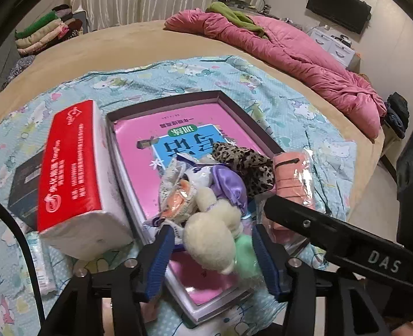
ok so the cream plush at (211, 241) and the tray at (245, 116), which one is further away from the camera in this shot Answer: the tray
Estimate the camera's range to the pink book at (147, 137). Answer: about 26.2 cm
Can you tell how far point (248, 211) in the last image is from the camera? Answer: about 19.9 cm
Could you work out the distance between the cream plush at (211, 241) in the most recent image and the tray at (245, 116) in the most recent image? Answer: about 24.3 cm
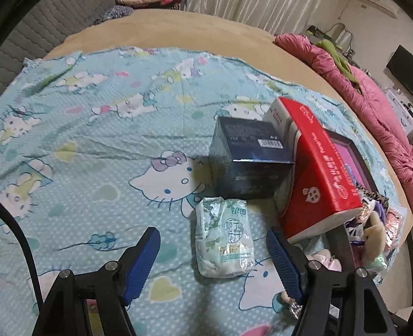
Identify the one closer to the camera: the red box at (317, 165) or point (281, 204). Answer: the red box at (317, 165)
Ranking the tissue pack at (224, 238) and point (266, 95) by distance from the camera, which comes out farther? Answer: point (266, 95)
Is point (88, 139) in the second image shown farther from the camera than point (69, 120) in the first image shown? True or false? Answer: true
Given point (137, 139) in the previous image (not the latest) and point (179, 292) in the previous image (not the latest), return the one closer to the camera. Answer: point (179, 292) in the previous image (not the latest)
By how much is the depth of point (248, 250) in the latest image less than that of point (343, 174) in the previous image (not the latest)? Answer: 12.6 cm
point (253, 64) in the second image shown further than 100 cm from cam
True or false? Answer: false
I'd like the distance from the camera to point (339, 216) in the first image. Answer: about 22.4 cm
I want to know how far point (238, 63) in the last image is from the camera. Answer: about 45.1 cm
